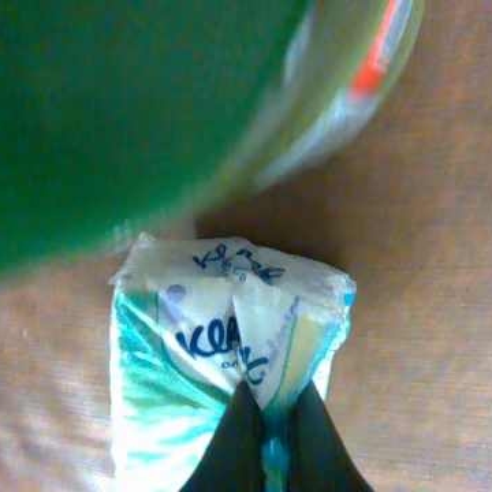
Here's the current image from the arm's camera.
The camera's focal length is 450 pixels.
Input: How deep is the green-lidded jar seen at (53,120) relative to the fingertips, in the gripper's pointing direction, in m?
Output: 0.038
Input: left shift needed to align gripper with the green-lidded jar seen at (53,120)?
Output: yes
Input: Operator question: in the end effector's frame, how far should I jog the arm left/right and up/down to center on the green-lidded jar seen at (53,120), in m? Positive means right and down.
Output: (-0.054, -0.053)
